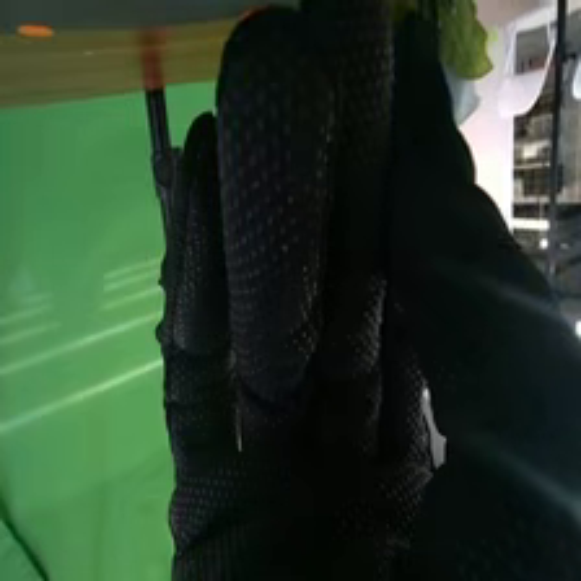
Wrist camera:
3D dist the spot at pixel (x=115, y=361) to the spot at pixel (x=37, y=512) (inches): 15.5
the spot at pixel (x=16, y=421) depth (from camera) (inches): 39.5
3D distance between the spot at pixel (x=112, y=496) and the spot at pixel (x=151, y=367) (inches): 12.9
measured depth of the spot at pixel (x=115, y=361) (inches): 43.7
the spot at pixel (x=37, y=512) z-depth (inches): 41.6
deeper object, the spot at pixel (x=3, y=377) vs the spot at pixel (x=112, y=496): spot at pixel (x=112, y=496)
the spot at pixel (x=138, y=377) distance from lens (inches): 45.1
